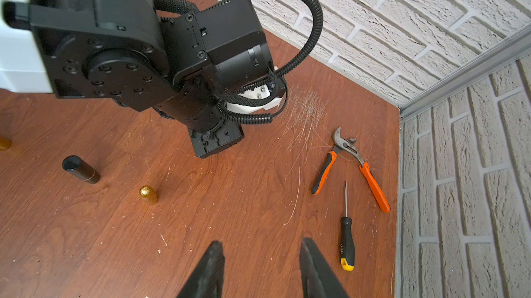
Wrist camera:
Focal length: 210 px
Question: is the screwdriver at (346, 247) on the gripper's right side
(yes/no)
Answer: yes

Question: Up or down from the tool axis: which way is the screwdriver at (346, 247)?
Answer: down

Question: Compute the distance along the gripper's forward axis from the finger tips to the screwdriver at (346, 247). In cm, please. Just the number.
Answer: 21.2

